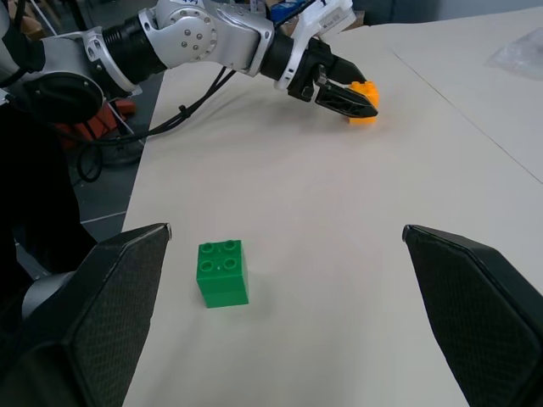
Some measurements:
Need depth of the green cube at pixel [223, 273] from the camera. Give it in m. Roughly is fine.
0.22 m
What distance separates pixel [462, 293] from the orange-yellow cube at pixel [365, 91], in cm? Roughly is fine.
35 cm
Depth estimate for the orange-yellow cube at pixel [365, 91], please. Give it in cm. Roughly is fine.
39 cm
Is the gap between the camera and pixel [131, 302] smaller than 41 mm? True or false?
false
